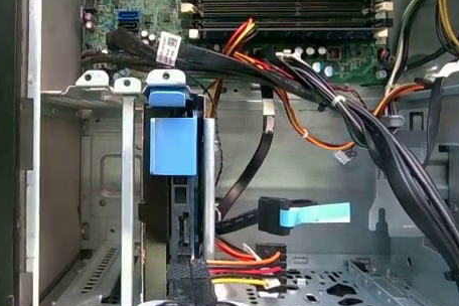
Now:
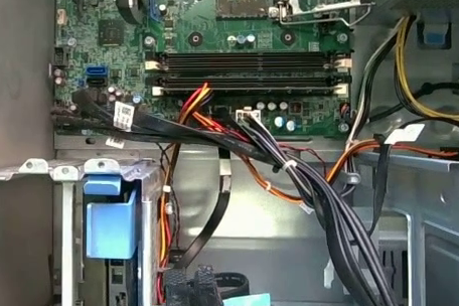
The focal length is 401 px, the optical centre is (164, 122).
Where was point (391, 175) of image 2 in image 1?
[443, 108]
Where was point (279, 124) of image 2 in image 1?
[317, 69]
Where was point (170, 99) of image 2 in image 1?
[205, 45]
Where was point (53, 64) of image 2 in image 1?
[84, 8]
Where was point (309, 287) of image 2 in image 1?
[344, 238]
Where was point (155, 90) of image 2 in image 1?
[192, 32]
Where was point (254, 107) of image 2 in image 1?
[293, 51]
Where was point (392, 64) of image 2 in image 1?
[432, 9]
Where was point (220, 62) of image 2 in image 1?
[257, 7]
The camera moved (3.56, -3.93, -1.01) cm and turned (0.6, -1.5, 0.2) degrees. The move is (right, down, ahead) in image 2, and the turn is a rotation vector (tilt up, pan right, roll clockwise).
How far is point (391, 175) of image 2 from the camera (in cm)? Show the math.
Match in image 1: (443, 108)
Lens distortion: small
With the camera's turn undone = (443, 108) rotated by (-0.6, 1.5, -0.2) degrees = (459, 111)
Parallax in x = 459 − 391 = 68 px
Pixels from centre = 459 − 164 = 295 px
Depth = (focal length × move right − pixels from centre × move ahead) / parallax = (401 × 3.56 − 295 × (-1.01)) / 68 = (1427.56 − (-297.95)) / 68 = 1725.51 / 68 = 25.4 cm
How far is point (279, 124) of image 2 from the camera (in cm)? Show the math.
Match in image 1: (317, 69)
Lens distortion: small
With the camera's turn undone = (317, 69) rotated by (-0.6, 1.5, -0.2) degrees = (329, 72)
Parallax in y = 72 − 124 = -52 px
Pixels from centre = 72 − 122 = -50 px
Depth = (focal length × move down − pixels from centre × move ahead) / parallax = (401 × (-3.93) − (-50) × (-1.01)) / (-52) = (-1575.93 − 50.5) / (-52) = -1626.43 / (-52) = 31.3 cm
